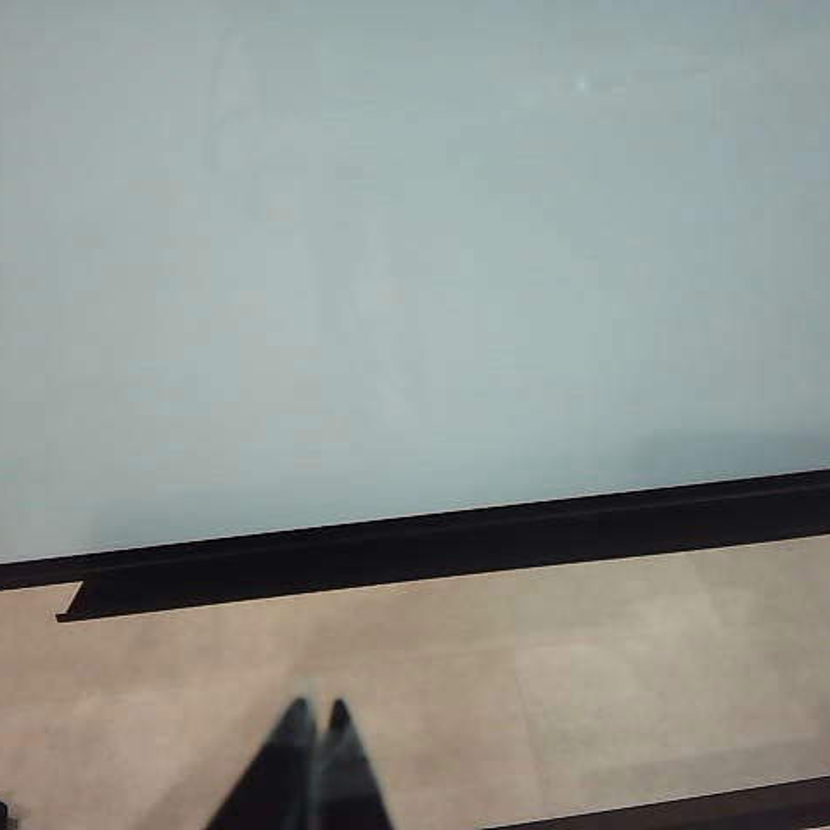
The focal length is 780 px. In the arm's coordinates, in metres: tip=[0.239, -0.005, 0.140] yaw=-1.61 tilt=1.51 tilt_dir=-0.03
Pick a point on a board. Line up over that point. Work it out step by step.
Board: at (343, 260)
Going straight down, the gripper lands: below the image
Error right in the image ≈ -0.018 m
Error up in the image ≈ 0.255 m
Image right, in the arm's axes = (cos(yaw), sin(yaw)) = (cos(-1.61), sin(-1.61)) = (-0.039, -0.999)
Image up, in the arm's axes = (-sin(yaw), cos(yaw)) = (0.999, -0.039)
Move = error right * image right + error up * image up = -0.018 * (-0.039, -0.999) + 0.255 * (0.999, -0.039) = (0.255, 0.008) m
Goal = tip + move = (0.239, -0.005) + (0.255, 0.008) = (0.494, 0.003) m
Length of the move = sqrt(0.255^2 + 0.008^2) = 0.255 m
Already lined up (within 0.02 m)? 0.255 >= 0.02, so no
